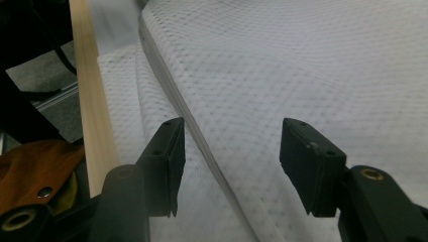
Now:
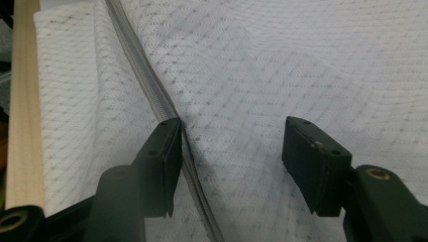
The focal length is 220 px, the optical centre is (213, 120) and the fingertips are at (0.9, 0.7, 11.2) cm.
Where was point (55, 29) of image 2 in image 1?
[112, 67]
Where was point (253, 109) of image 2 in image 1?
[255, 112]
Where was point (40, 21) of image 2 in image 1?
[102, 62]
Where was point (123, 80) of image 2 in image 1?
[159, 101]
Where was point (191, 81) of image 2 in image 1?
[206, 94]
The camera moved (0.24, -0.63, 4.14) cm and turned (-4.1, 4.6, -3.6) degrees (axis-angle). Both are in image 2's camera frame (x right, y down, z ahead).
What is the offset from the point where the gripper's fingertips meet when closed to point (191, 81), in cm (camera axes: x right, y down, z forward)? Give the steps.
In image 1: (206, 94)
Lens distortion: small
Without the rotation = (206, 94) rotated by (4.1, -4.6, 3.6) degrees = (190, 77)
Parallax in y = 77 − 81 = -4 px, too small to triangulate
Depth by eye ≈ 10.1 cm
Right of the camera = (x − centre x) × depth / focal length = (191 − 213) × 10.1 / 220 = -1.0 cm
Down from the camera = (y − centre y) × depth / focal length = (81 − 120) × 10.1 / 220 = -1.8 cm
From the fingertips = (right, down, depth) − fingertips = (-1.0, -1.8, 10.1) − (0.9, 0.7, 11.2) = (-1.9, -2.5, -1.1) cm
Would the fingertips close on that exact spot? no
